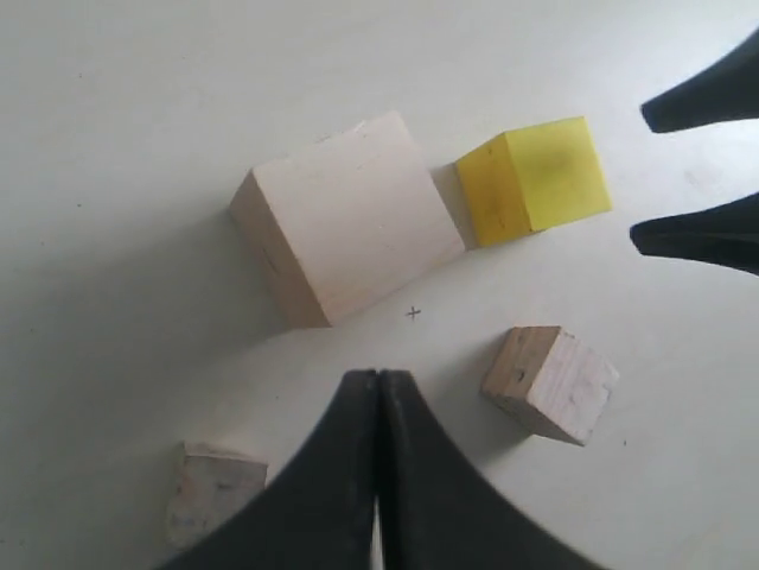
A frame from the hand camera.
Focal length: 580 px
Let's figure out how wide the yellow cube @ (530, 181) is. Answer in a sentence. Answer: Width-wise, the yellow cube @ (530, 181) comes in at 80 mm.
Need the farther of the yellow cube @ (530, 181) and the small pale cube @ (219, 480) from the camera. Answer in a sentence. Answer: Between the yellow cube @ (530, 181) and the small pale cube @ (219, 480), the more distant from the lens is the yellow cube.
